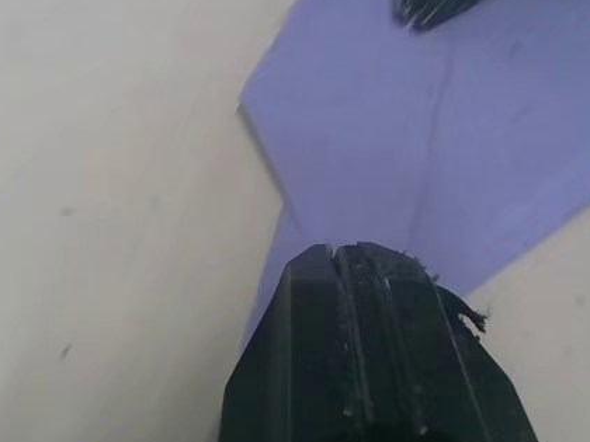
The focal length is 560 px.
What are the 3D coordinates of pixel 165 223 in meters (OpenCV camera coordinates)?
(-0.025, 0.000, 0.105)

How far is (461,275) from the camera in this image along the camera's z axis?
3.99 inches

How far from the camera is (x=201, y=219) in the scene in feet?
0.347

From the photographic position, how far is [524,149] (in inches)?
4.51

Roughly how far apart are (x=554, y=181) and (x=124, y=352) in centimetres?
8.9

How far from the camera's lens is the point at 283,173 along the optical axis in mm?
109

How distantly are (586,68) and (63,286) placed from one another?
0.399 ft

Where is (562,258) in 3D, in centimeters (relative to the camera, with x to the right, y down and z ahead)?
(5.2, 0.7, 10.6)

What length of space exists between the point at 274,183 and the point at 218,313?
1.16 inches

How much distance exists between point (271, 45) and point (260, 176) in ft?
0.110

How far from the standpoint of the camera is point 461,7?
5.04 inches

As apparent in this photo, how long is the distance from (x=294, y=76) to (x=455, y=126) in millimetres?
36

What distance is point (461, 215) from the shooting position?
0.107 m

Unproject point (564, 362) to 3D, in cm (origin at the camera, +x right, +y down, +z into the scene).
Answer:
(4.8, 2.5, 9.7)

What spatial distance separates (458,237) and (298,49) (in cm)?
5.5

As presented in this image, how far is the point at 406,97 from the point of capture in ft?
0.389

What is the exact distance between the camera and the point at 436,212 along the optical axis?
10.7cm

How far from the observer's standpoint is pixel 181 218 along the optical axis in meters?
0.106
